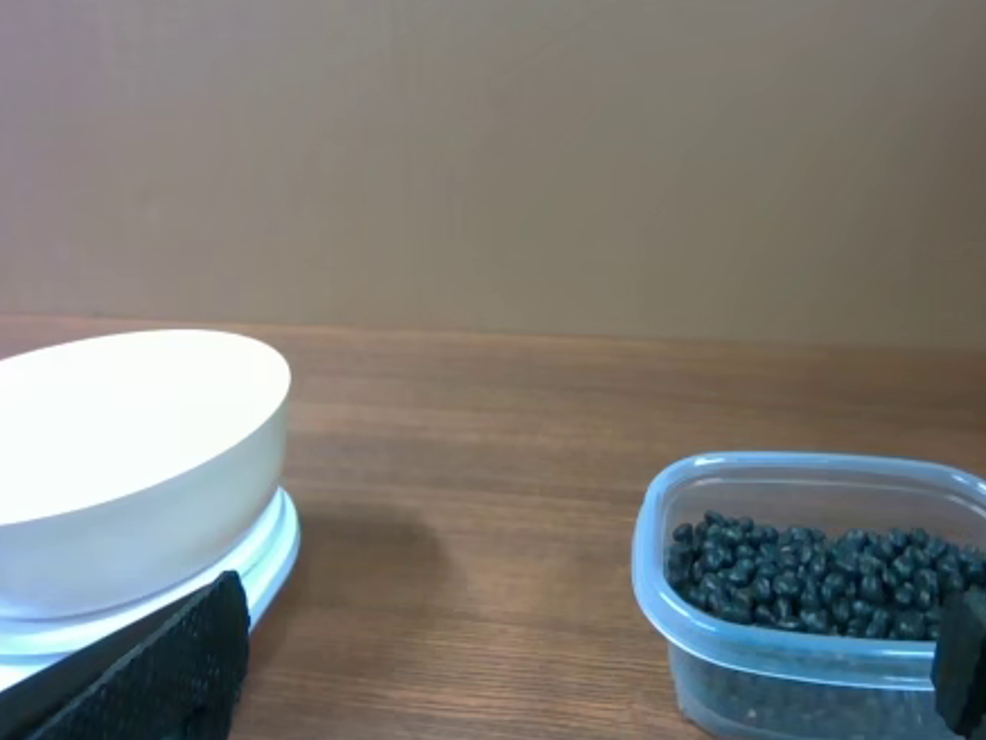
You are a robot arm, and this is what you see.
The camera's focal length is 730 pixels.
Does 50 centimeters of forward motion undershoot the bowl @ (86, 456), in terms of where the gripper's fingertips end up?
Options: Yes | No
Answer: No
quick one: gripper goes right, does it move toward the bowl @ (86, 456)?
Options: No | Yes
Answer: No
